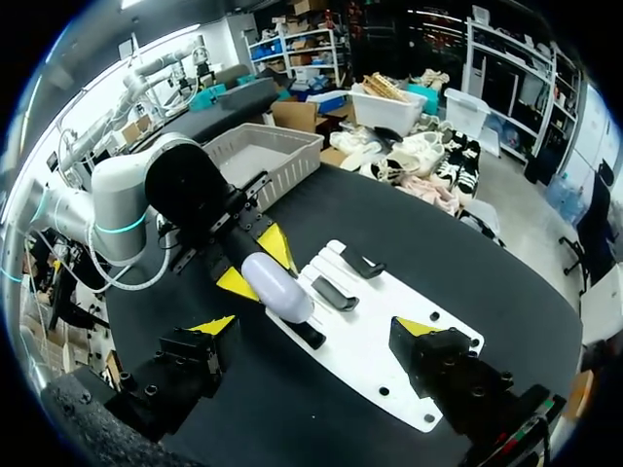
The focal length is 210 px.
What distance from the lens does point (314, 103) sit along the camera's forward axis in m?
1.224

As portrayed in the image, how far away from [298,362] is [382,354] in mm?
110

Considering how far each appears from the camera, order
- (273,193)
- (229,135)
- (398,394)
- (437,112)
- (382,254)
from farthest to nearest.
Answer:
(437,112) > (229,135) > (273,193) > (382,254) > (398,394)

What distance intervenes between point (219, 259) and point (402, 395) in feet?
0.851

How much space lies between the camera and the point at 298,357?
0.807ft

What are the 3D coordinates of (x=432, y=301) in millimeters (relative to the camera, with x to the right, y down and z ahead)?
(173, 84, 261)

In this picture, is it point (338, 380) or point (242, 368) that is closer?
point (338, 380)

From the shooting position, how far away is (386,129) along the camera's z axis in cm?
77.7

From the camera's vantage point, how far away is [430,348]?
0.064 meters

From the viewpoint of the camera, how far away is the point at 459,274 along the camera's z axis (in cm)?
27.5

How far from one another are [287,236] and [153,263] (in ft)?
1.135

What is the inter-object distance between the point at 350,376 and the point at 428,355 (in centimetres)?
19.6

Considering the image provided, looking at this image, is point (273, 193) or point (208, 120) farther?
point (208, 120)

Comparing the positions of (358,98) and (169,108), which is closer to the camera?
(358,98)

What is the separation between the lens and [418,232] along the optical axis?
334 millimetres

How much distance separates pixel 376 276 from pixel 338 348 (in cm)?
11.7

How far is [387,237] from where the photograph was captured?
336 mm

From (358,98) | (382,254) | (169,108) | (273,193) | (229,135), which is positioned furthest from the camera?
(169,108)

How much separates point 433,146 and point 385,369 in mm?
941

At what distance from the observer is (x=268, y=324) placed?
278mm

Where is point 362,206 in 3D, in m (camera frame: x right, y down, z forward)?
(0.090, -0.072, 0.385)

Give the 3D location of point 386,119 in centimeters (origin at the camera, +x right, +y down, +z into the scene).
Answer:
(39.6, -69.7, 94.1)

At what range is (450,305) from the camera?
25.1 centimetres
